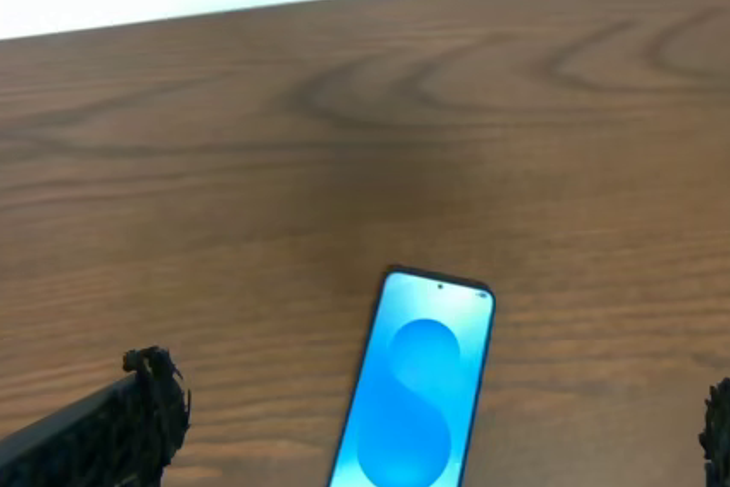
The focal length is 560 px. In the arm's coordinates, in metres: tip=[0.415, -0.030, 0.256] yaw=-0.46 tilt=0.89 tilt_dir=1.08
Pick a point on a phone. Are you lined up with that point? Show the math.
Phone: at (397, 472)
Where the gripper would land if lowered vertically: (424, 450)
Offset right in the picture ≈ -0.015 m
Offset up in the picture ≈ -0.012 m
Picture right, in the arm's axes = (cos(yaw), sin(yaw)) = (cos(-0.46), sin(-0.46)) = (0.896, -0.444)
Picture up, in the arm's axes = (-sin(yaw), cos(yaw)) = (0.444, 0.896)
Move = offset right × picture right + offset up × picture up = -0.015 × (0.896, -0.444) + (-0.012) × (0.444, 0.896) = (-0.019, -0.004) m
New position = tip + move = (0.415, -0.030) + (-0.019, -0.004) = (0.396, -0.034) m
Distance to move = √((-0.019)² + (-0.004)²) = 0.019 m
Lined up (within 0.02 m)? 0.019 < 0.02, so yes
